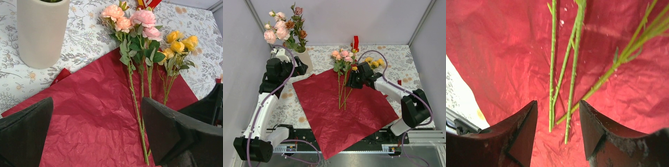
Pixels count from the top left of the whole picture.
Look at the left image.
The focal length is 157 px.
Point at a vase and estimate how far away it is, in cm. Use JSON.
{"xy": [41, 32], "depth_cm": 25.7}
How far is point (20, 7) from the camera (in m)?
0.230
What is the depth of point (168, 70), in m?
0.534
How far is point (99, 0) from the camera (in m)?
0.536
